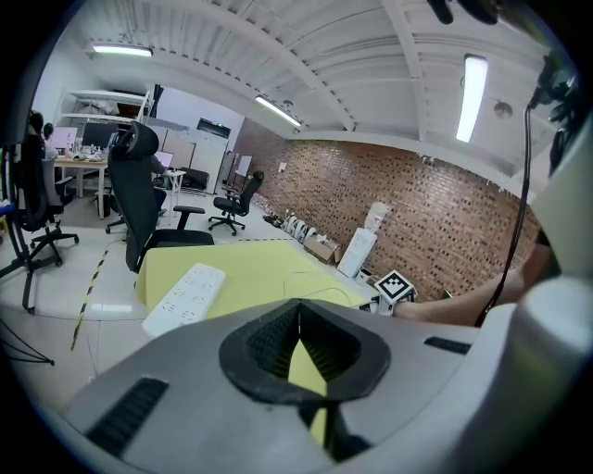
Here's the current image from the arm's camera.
- Is the spot at pixel (336, 242) nearer the camera than the spot at pixel (383, 202), or is it the reverse?
- Looks like the spot at pixel (383, 202).
- How far does the camera sit from the spot at pixel (341, 107) (metres)?
- The depth is 2.07 metres.
- What's the z-distance of the spot at pixel (405, 126) from the camera (metres)?
- 1.77 metres, roughly.
